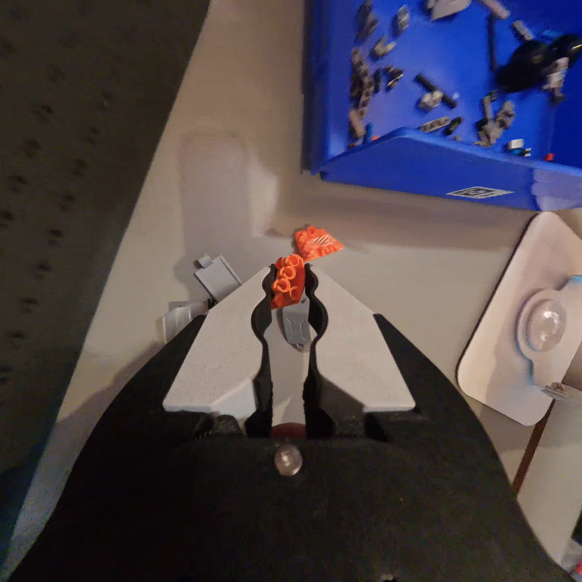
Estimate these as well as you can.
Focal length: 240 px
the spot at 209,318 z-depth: 9 centimeters
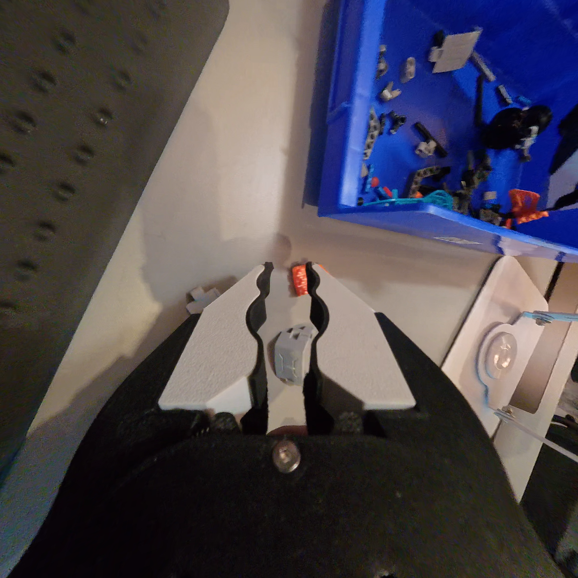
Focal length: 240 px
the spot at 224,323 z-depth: 9 centimeters
